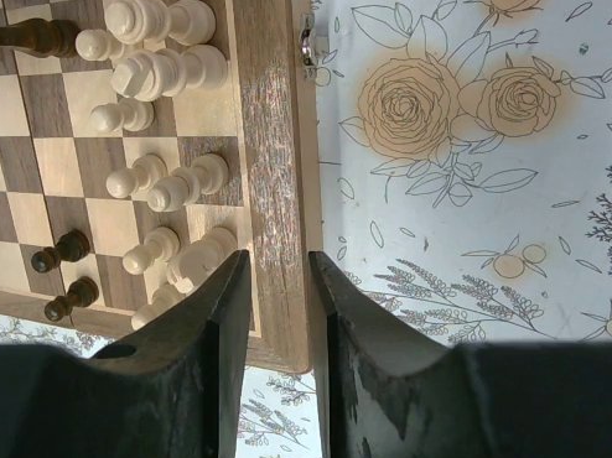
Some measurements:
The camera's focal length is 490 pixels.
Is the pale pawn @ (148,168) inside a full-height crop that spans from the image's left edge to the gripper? Yes
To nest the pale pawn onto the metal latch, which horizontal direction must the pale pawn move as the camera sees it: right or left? Right
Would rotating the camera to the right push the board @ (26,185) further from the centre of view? Yes
